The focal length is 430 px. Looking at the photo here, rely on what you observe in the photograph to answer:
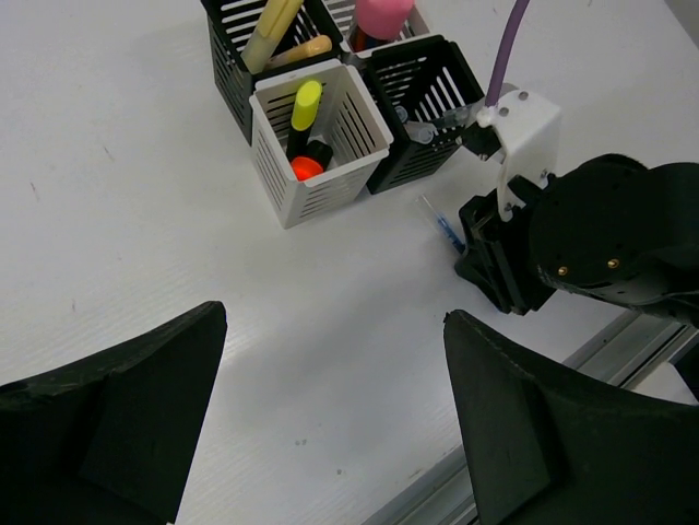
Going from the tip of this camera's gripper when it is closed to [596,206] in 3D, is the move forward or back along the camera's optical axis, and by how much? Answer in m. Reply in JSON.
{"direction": "forward", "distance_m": 0.042}

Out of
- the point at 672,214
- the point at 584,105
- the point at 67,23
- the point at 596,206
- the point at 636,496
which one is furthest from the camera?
the point at 584,105

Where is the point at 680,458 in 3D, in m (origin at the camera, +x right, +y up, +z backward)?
(0.037, -0.021, -0.047)

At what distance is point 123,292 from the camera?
0.348 meters

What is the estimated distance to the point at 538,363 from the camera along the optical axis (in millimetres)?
93

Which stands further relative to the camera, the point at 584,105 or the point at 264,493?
the point at 584,105

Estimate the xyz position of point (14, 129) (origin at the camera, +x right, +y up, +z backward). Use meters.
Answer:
(-0.281, 0.115, -0.356)

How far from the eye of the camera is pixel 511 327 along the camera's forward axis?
16.63 inches

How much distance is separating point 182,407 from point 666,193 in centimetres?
19.1

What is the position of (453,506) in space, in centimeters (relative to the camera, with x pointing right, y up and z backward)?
(9.1, -21.0, -37.2)

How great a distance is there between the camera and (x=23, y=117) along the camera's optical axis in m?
0.360

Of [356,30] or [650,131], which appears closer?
[356,30]

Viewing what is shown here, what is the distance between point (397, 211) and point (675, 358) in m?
0.339

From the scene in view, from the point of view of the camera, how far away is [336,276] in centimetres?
39.3

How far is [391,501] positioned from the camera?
0.361 m

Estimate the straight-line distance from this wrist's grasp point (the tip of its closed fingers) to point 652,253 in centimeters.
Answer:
13.3

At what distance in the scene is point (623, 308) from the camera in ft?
1.502

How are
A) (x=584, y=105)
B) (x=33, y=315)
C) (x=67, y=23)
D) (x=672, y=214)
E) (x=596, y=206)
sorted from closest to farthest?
(x=672, y=214)
(x=596, y=206)
(x=33, y=315)
(x=67, y=23)
(x=584, y=105)

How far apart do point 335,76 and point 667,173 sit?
238mm

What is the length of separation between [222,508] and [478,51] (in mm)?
525

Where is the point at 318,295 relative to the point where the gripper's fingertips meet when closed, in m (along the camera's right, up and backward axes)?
(-0.022, -0.010, -0.235)

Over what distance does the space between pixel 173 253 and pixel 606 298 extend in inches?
12.52

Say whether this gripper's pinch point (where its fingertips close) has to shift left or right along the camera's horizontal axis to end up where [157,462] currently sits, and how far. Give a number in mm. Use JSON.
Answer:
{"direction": "left", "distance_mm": 39}

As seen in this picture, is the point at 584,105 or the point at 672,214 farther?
the point at 584,105

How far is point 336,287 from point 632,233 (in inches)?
9.93

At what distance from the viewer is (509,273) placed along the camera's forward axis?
1.000 ft

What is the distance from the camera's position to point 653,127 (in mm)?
528
